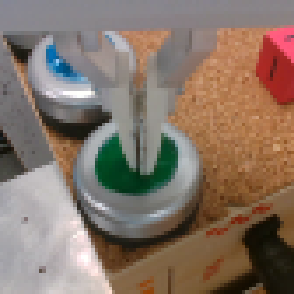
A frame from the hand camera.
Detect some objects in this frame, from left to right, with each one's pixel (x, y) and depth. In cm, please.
- silver button with blue top: [61, 92]; 20.9 cm
- silver button with green top: [120, 201]; 17.3 cm
- black handle: [271, 257]; 24.3 cm
- red cube: [274, 68]; 23.9 cm

